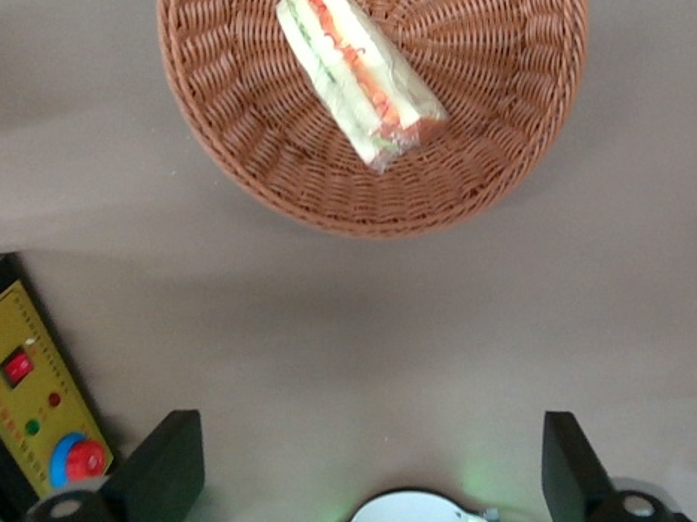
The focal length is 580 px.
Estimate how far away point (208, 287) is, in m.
0.55
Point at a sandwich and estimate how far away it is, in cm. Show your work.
Location: (381, 103)
Edge pixels: (315, 90), (384, 38)
Size in pixels = √((384 − 315)² + (90 − 38)²) = 86 px
True size ≈ 5.6 cm
Distance from the camera = focal length × true size ÷ size in pixels = 580 × 5.6 ÷ 86 = 37.8 cm
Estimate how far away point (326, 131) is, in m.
0.47
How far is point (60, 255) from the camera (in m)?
0.53
